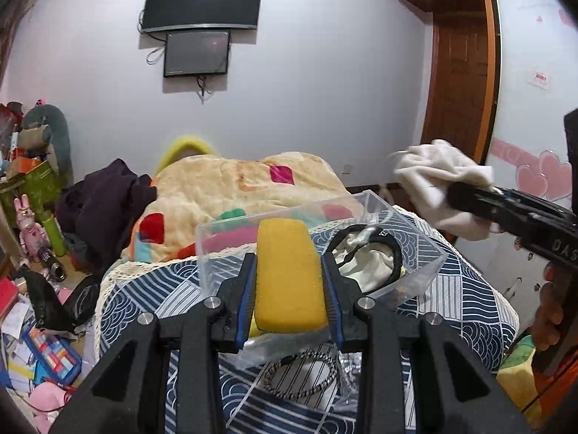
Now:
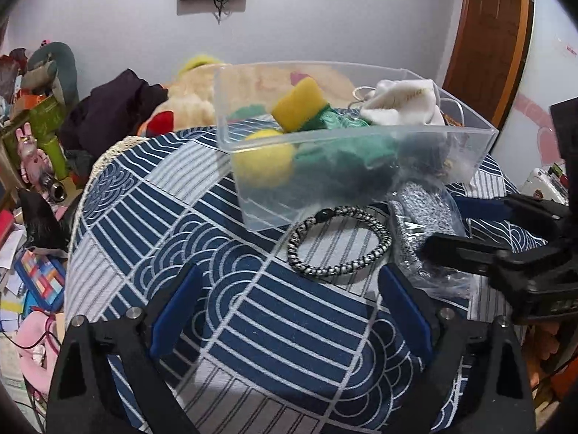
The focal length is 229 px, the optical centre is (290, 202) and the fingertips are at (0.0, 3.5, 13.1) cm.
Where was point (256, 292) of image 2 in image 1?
[245, 407]
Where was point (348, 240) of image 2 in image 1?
[307, 371]
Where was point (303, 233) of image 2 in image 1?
[274, 370]
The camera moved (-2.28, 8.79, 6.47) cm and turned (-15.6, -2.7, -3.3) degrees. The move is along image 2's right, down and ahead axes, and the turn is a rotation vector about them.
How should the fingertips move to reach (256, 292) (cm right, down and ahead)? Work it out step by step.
Same point in image 1: (245, 407)
Lens distortion: too large to triangulate
Depth by eye ~ 12.6 cm
Right of the camera ~ -2.0 cm
Down from the camera ~ 5.3 cm
Offset = (right, down, depth) - fingertips = (-2.0, 5.3, 12.6) - (0.0, 3.5, 13.1) = (-2.0, 1.8, -0.5) cm
Between the fingers? maybe
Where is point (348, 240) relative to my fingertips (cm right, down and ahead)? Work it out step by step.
Same point in image 1: (307, 371)
Lens distortion: too large to triangulate
Depth by eye ~ 15.3 cm
Right of the camera = (x - centre x) * depth / focal length = (348 - 290) * 15.3 / 229 = 3.9 cm
Down from the camera = (y - centre y) * depth / focal length = (240 - 202) * 15.3 / 229 = 2.5 cm
Offset = (right, down, depth) - fingertips = (3.9, 2.5, 15.3) - (0.0, 3.5, 13.1) = (3.9, -1.0, 2.2) cm
Between the fingers? no
